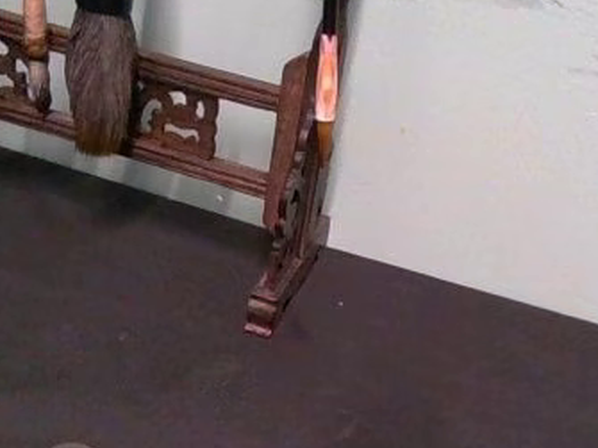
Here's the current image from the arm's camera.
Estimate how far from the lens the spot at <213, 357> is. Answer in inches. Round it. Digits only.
13
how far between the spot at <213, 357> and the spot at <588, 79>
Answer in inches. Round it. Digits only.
9
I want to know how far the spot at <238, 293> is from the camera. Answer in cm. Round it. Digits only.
37
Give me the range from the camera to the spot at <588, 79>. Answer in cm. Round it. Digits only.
34
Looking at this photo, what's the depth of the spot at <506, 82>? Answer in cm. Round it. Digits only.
35
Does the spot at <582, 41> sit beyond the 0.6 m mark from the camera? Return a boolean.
false
